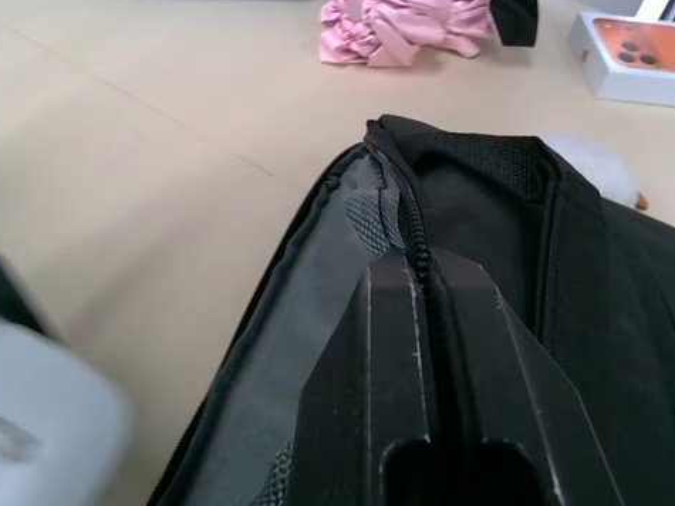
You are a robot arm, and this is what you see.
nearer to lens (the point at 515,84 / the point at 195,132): the point at 195,132
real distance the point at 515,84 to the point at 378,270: 15.1 inches
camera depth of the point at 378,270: 3.2 inches
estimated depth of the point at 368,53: 15.9 inches
